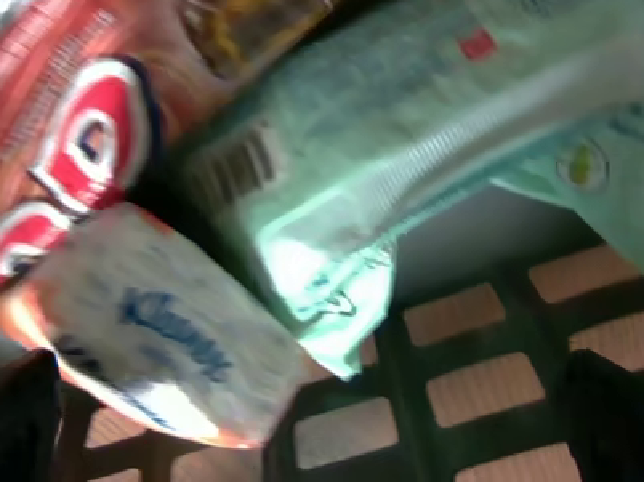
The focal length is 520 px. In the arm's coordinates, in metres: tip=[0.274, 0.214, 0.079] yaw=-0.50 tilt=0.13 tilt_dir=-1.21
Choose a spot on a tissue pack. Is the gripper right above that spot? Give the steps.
Tissue pack: at (152, 330)
Where the gripper would land: (295, 302)
Offset right in the picture ~ -0.028 m
Offset up in the picture ~ 0.004 m
Picture right, in the arm's axes = (cos(yaw), sin(yaw)) = (cos(-0.50), sin(-0.50)) = (0.878, -0.479)
Picture up, in the arm's axes = (-sin(yaw), cos(yaw)) = (0.479, 0.878)
Move = offset right * picture right + offset up * picture up = -0.028 * (0.878, -0.479) + 0.004 * (0.479, 0.878) = (-0.023, 0.017) m
Target = tip + move = (0.274, 0.214) + (-0.023, 0.017) = (0.251, 0.231) m
Length of the move = sqrt((-0.023)**2 + 0.017**2) = 0.029 m
Lined up (within 0.02 m)? 0.029 >= 0.02, so no
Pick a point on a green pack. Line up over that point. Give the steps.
Green pack: at (465, 114)
Where the gripper would land: (295, 302)
Offset right in the picture ~ 0.030 m
Offset up in the picture ~ 0.043 m
Picture right, in the arm's axes = (cos(yaw), sin(yaw)) = (cos(-0.50), sin(-0.50)) = (0.878, -0.479)
Picture up, in the arm's axes = (-sin(yaw), cos(yaw)) = (0.479, 0.878)
Move = offset right * picture right + offset up * picture up = 0.030 * (0.878, -0.479) + 0.043 * (0.479, 0.878) = (0.047, 0.023) m
Target = tip + move = (0.274, 0.214) + (0.047, 0.023) = (0.321, 0.237) m
Length of the move = sqrt(0.047**2 + 0.023**2) = 0.052 m
Lined up before moving (within 0.02 m)? 0.052 >= 0.02, so no
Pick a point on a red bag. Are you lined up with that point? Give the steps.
Red bag: at (32, 146)
Where the gripper would land: (295, 302)
Offset right in the picture ~ -0.052 m
Offset up in the picture ~ 0.032 m
Picture right, in the arm's axes = (cos(yaw), sin(yaw)) = (cos(-0.50), sin(-0.50)) = (0.878, -0.479)
Picture up, in the arm's axes = (-sin(yaw), cos(yaw)) = (0.479, 0.878)
Move = offset right * picture right + offset up * picture up = -0.052 * (0.878, -0.479) + 0.032 * (0.479, 0.878) = (-0.030, 0.053) m
Target = tip + move = (0.274, 0.214) + (-0.030, 0.053) = (0.244, 0.267) m
Length of the move = sqrt((-0.030)**2 + 0.053**2) = 0.061 m
Lined up (within 0.02 m)? 0.061 >= 0.02, so no
